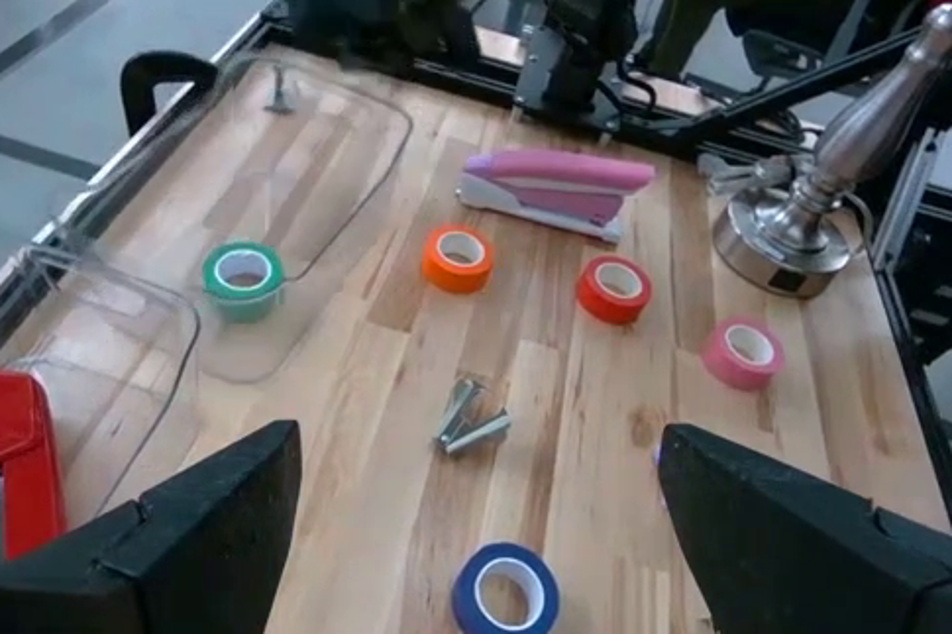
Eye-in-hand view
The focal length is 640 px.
The gripper lines up with the green tape roll by moving to the left.
the depth move for the green tape roll to reach the red stapler, relative to the camera, is closer
The sideways direction that takes the gripper away from the white inner core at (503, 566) is left.
The red stapler is placed, relative to the green tape roll, to the left in this shot.
In image terms, the vertical direction the green tape roll must move to reach the white inner core is down.
